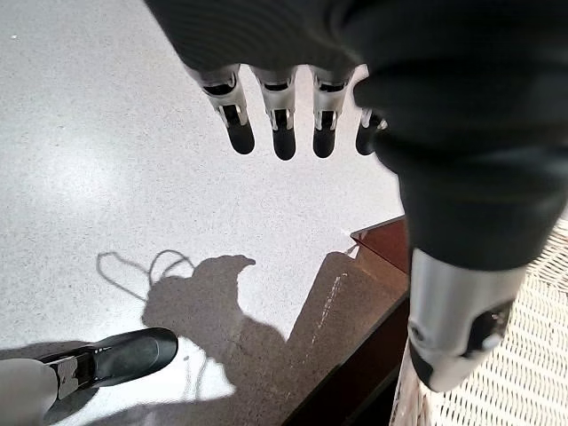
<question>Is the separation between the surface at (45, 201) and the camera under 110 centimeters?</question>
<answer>Yes</answer>
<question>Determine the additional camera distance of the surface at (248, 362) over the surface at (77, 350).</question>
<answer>12.1 centimeters.</answer>
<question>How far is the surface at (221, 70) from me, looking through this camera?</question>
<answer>Roughly 10.8 centimeters.</answer>
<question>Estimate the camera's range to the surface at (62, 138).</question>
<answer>Maybe 50.4 centimeters.</answer>
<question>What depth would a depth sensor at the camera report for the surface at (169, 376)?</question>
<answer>Somewhere near 45.7 centimeters.</answer>
